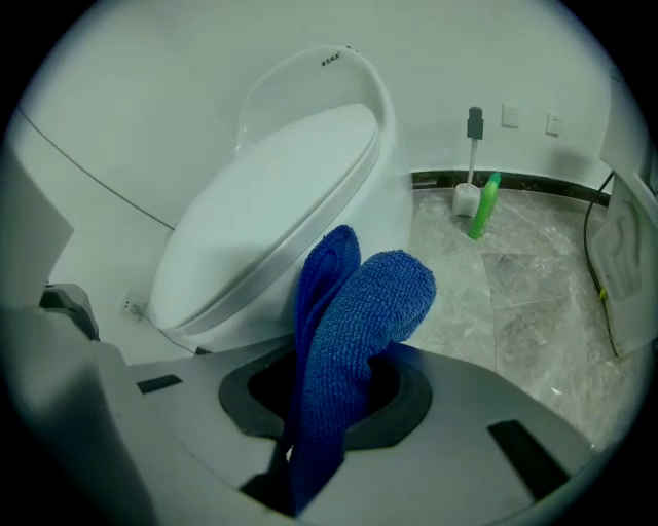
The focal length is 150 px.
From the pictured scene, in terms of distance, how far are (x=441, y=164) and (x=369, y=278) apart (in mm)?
814

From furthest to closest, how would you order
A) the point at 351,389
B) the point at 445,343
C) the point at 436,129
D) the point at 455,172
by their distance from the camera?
the point at 455,172, the point at 436,129, the point at 445,343, the point at 351,389

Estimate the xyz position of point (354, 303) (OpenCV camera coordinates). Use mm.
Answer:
(12, 21, 72)

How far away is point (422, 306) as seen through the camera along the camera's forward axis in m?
0.071

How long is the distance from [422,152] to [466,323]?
26.87 inches

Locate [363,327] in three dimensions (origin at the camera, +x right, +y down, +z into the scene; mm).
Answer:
(15, 30, 65)

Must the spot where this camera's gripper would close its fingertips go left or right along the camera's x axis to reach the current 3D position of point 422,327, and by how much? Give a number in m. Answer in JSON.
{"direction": "right", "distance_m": 0.270}

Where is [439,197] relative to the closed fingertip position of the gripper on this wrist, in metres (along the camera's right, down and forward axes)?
(0.524, -0.344, 0.504)

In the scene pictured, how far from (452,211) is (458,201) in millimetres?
59

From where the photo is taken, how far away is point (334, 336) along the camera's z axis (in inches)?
2.57

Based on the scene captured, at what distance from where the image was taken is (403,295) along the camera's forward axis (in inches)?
2.82

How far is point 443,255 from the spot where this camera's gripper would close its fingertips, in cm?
54.5

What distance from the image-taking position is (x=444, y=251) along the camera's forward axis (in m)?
0.473

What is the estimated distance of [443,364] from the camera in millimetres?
51

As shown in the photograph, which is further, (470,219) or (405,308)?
(470,219)

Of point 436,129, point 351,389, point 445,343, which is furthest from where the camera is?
point 436,129

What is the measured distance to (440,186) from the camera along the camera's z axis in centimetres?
63.0

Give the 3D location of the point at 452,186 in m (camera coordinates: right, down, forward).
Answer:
(0.609, -0.362, 0.605)

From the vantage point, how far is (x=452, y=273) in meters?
0.422

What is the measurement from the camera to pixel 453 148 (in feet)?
1.554

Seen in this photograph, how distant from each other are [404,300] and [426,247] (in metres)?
0.544

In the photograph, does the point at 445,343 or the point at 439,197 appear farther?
the point at 439,197

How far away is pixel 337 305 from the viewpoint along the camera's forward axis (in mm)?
76

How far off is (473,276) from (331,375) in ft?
1.845

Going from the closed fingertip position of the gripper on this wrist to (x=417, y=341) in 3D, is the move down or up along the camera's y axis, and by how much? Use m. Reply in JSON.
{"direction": "down", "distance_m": 0.172}

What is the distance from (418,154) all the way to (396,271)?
765 mm
